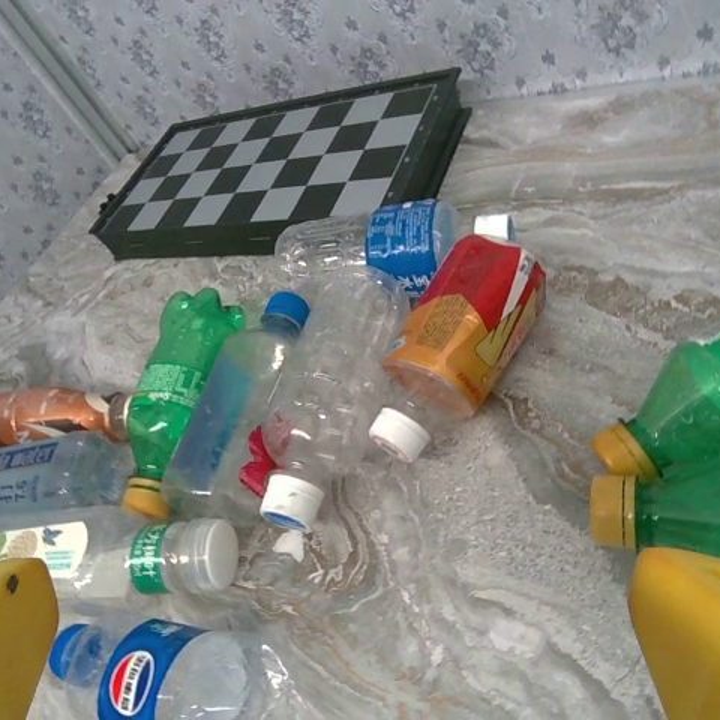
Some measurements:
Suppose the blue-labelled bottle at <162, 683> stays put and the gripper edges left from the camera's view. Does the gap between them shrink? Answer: Yes
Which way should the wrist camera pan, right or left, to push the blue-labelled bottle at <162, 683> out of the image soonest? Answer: Right
